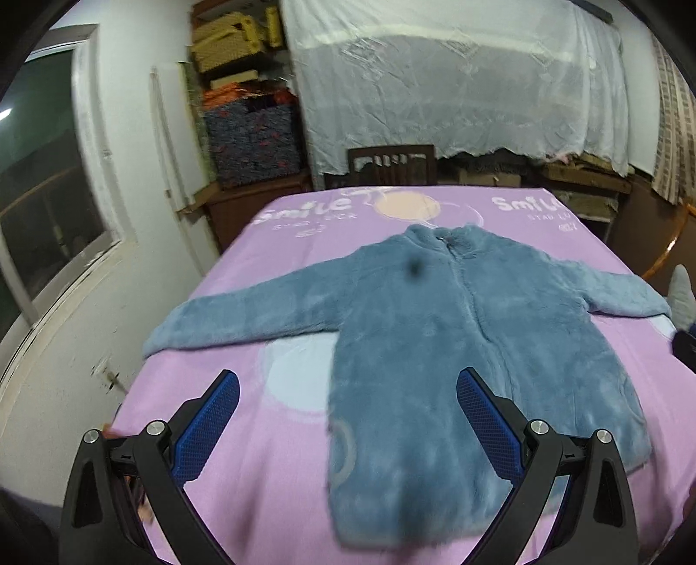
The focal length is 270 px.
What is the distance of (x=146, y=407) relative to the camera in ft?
0.760

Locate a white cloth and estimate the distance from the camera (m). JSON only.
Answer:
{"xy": [457, 87], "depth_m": 0.824}

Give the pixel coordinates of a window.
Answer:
(44, 196)

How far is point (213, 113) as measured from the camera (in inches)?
42.81

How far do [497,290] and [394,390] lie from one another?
0.667ft

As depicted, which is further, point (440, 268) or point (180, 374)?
point (440, 268)

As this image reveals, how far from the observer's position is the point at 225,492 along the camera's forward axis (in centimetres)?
16.4

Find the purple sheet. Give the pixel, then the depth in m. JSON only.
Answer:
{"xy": [261, 456], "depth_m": 0.194}

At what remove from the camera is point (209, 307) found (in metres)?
0.350

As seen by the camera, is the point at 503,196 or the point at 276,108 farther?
the point at 276,108

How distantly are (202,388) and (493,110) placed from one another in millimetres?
1382

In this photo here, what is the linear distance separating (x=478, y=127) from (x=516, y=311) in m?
1.077

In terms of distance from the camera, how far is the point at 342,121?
97.3 centimetres

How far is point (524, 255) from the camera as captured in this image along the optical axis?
368 millimetres

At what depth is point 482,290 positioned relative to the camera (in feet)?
1.060

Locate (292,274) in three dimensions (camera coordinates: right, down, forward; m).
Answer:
(-0.084, -0.030, 0.394)

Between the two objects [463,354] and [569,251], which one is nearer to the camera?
[463,354]

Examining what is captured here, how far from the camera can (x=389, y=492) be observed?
15.2 centimetres

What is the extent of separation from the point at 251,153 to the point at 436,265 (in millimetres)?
1303

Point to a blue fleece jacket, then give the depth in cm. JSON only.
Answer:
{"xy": [457, 348], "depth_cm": 25.8}

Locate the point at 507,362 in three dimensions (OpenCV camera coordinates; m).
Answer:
(0.159, 0.067, 0.229)

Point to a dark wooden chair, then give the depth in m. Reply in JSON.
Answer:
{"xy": [392, 165], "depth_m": 1.038}
